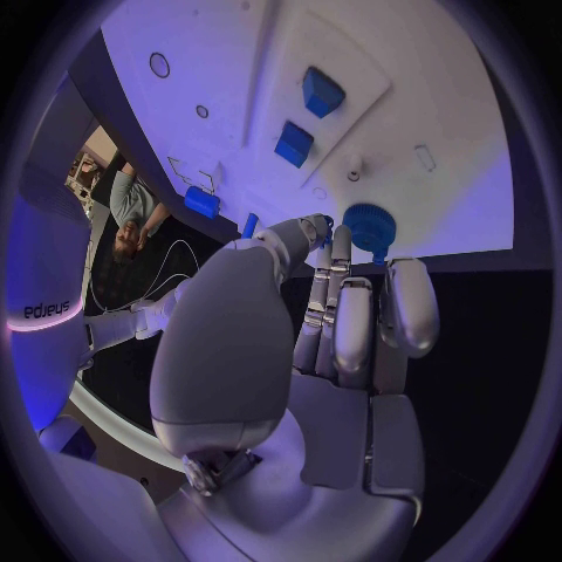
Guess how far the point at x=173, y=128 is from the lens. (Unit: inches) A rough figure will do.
5 in, roughly.

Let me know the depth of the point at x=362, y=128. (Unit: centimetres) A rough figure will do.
Its depth is about 8 cm.

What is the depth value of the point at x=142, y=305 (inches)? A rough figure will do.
The camera is 17 in from the point at x=142, y=305.

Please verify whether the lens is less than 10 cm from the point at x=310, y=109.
Yes.

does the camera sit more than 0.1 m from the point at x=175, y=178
Yes.

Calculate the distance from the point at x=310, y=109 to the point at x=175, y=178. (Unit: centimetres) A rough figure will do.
roughly 29 cm

